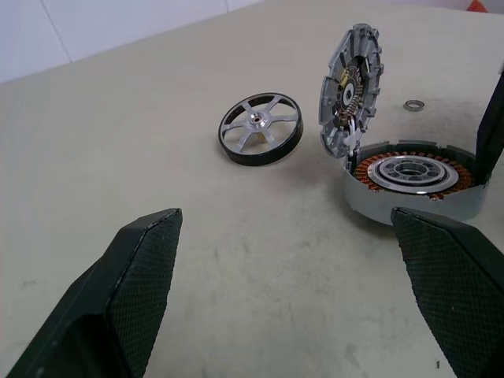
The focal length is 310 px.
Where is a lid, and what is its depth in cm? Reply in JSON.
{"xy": [350, 90], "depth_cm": 19.7}
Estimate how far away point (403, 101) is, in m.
0.311
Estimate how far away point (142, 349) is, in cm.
6.9
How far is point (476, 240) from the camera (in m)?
0.070
